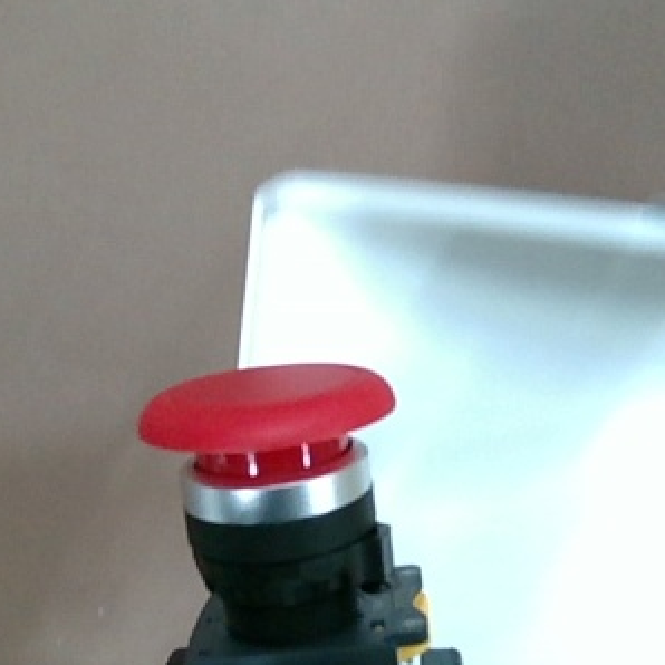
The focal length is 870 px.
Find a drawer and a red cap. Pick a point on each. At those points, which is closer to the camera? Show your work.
Drawer: at (634, 512), depth ~ 30.1 cm
Red cap: at (266, 407), depth ~ 13.6 cm
Depths: 13.6 < 30.1
Answer: red cap
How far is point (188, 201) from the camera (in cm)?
36.1
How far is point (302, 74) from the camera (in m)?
0.350
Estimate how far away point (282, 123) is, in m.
0.355
